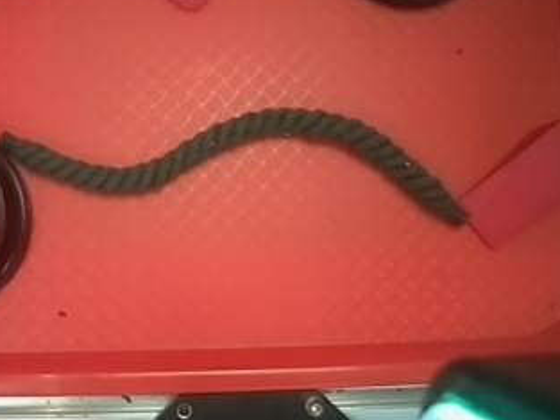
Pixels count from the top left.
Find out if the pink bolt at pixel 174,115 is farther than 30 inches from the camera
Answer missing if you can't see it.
missing
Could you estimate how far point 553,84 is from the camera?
12.8 inches
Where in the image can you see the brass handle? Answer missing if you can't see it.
missing
